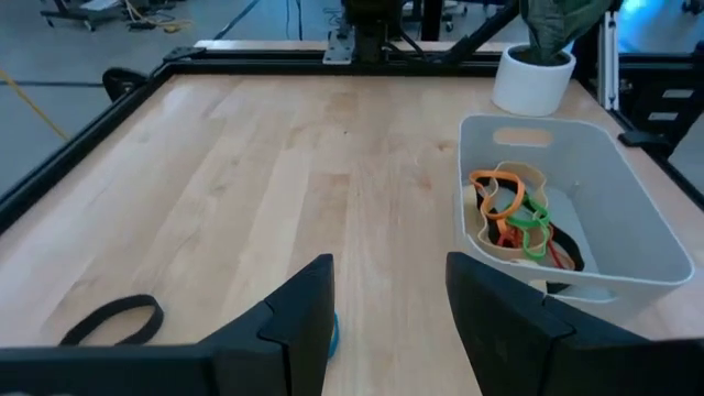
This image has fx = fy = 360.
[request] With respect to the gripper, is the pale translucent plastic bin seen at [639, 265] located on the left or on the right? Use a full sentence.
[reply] The pale translucent plastic bin seen at [639, 265] lies to the gripper's right.
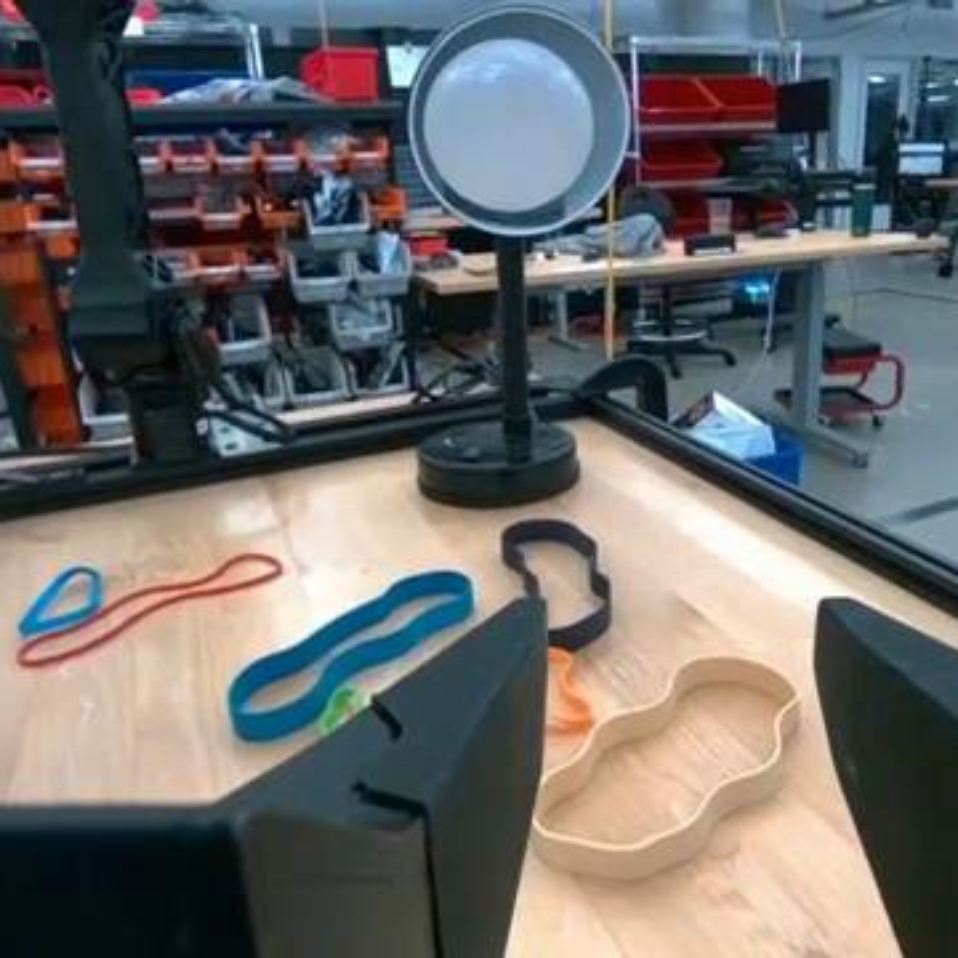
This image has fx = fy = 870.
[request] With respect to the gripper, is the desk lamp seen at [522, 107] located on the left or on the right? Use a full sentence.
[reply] The desk lamp seen at [522, 107] lies to the gripper's left.
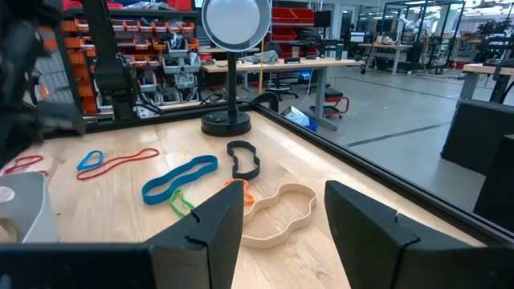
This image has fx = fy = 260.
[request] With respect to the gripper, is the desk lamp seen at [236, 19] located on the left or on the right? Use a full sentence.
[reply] The desk lamp seen at [236, 19] lies to the gripper's left.
